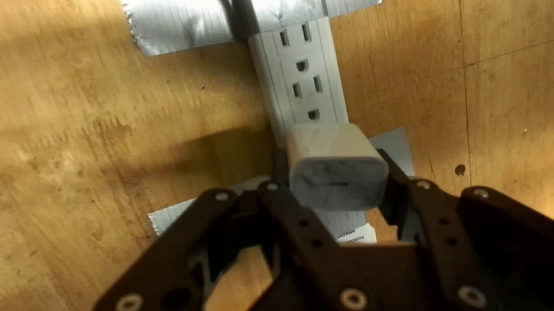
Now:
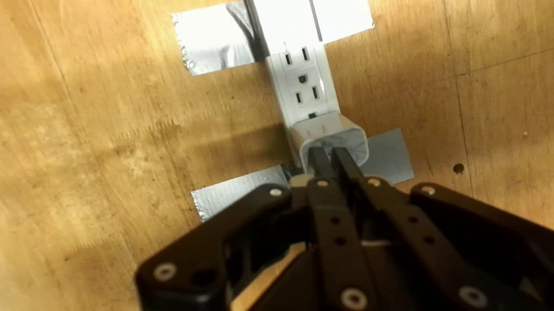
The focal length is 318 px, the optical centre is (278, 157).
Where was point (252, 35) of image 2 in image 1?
[230, 3]
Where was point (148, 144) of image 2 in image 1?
[82, 152]
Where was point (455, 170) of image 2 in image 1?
[457, 172]
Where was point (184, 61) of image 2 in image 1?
[133, 36]
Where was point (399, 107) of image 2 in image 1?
[404, 101]
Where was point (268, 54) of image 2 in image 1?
[257, 31]
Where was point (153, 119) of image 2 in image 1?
[89, 118]
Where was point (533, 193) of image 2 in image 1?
[526, 192]
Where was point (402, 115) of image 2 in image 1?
[406, 111]
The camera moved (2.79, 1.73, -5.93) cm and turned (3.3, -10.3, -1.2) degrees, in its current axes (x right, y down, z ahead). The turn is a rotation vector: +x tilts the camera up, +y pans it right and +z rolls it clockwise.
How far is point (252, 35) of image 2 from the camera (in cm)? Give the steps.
Match in image 1: (230, 3)
Lens distortion: small
Corrected for the turn = (230, 3) rotated by (-3.3, 10.3, 1.2) degrees = (291, 26)
Parallax in x = 291 - 252 = 39 px
Pixels from centre = 291 - 278 = 13 px
Depth = (focal length × move right - pixels from centre × move ahead) / parallax = (318 × 2.79 - 13 × (-5.93)) / 39 = (887.22 - (-77.09)) / 39 = 964.31 / 39 = 24.7 cm
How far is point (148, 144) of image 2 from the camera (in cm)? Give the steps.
Match in image 1: (82, 152)
Lens distortion: small
Corrected for the turn = (82, 152) rotated by (-3.3, 10.3, 1.2) degrees = (154, 167)
Parallax in y = 167 - 144 = 23 px
Pixels from centre = 167 - 157 = 10 px
Depth = (focal length × move down - pixels from centre × move ahead) / parallax = (318 × 1.73 - 10 × (-5.93)) / 23 = (550.14 - (-59.3)) / 23 = 609.44 / 23 = 26.5 cm
